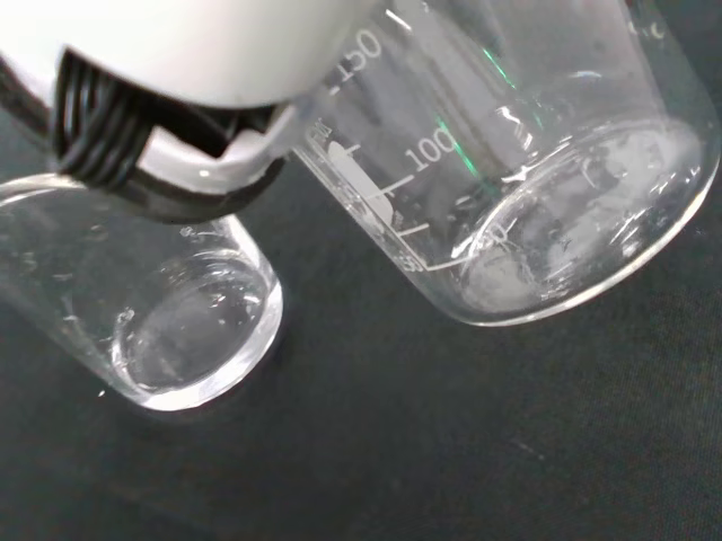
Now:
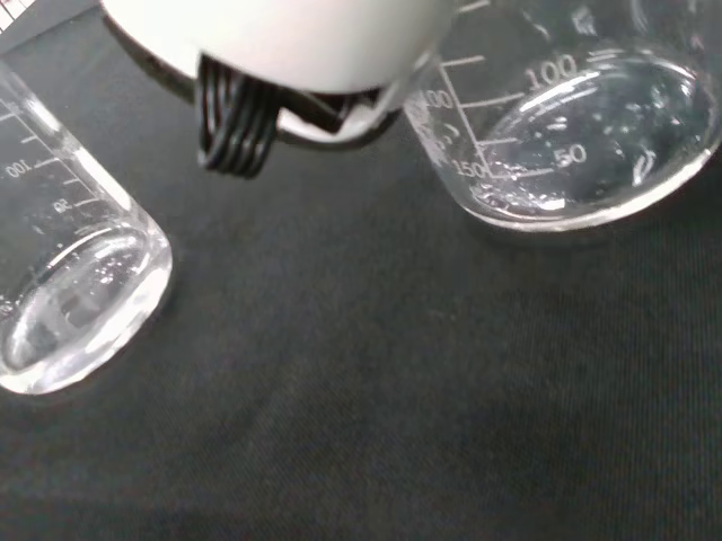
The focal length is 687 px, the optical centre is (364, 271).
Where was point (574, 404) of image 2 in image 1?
out of view
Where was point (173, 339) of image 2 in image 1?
[285, 391]
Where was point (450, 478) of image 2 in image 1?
out of view
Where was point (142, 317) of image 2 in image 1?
[256, 359]
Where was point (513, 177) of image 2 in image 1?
moved
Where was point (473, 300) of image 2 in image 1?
[563, 443]
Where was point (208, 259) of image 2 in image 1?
[316, 314]
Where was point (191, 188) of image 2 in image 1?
[297, 225]
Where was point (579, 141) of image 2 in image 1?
moved
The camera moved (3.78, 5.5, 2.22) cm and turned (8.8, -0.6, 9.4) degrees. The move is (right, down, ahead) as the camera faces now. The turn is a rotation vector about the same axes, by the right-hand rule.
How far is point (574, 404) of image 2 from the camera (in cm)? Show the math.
In image 1: out of view, so can't triangulate
Depth ≈ 11.9 cm
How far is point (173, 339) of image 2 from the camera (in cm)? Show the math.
In image 1: (285, 391)
Lens distortion: small
With the camera's turn undone = (285, 391) rotated by (-8.8, 0.6, -9.4) degrees = (320, 514)
Disparity in y = 514 − 339 = 175 px
Pixels from centre = 514 − 271 = 243 px
Depth = (focal length × move down − pixels from centre × move ahead) / disparity = (687 × 5.5 − 243 × 2.22) / 175 = (3778.5 − 539.46) / 175 = 3239.04 / 175 = 18.5 cm
